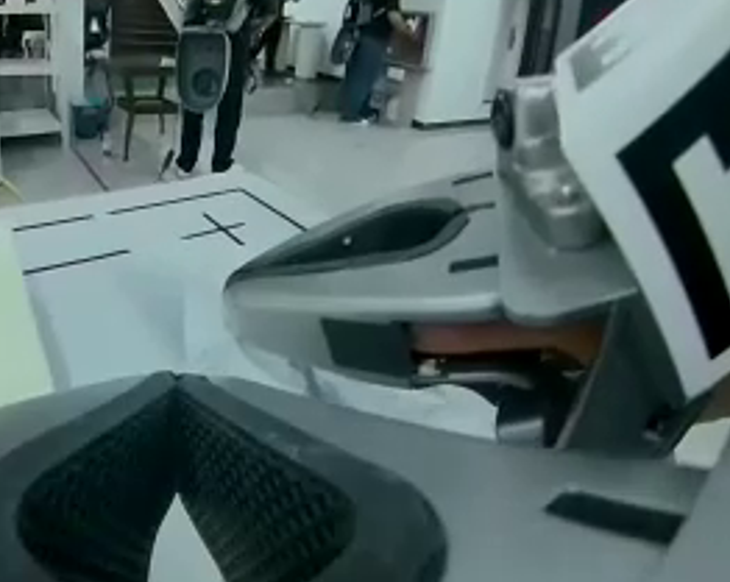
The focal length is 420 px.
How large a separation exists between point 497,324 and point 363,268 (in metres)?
0.042

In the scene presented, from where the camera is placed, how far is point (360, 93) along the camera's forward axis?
4.401 m

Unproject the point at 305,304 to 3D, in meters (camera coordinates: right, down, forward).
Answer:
(-0.018, 0.005, 0.135)

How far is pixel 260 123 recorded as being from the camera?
3.788 metres

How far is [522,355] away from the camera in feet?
0.430

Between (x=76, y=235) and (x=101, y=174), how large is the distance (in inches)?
87.25

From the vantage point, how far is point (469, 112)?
550.5cm

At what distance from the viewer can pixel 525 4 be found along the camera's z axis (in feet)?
18.834

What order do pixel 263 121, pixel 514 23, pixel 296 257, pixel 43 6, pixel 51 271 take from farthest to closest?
1. pixel 514 23
2. pixel 263 121
3. pixel 43 6
4. pixel 51 271
5. pixel 296 257

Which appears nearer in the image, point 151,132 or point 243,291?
point 243,291

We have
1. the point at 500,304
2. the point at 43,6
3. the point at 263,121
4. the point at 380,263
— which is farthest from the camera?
the point at 263,121

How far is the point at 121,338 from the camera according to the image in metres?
0.250

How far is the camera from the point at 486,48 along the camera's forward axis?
5177mm

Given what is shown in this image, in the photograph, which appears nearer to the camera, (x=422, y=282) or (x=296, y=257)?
(x=422, y=282)

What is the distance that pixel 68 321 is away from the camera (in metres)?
0.240

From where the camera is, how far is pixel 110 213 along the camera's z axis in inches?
13.96

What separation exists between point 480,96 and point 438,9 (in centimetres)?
161.5

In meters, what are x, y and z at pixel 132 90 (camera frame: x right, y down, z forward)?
(-1.319, -1.188, 2.053)

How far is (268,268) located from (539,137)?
10.1 cm

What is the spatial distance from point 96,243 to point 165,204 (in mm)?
103

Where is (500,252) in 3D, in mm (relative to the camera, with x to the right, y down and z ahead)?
(36, -9, 122)

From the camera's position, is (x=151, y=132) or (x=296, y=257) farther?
(x=151, y=132)
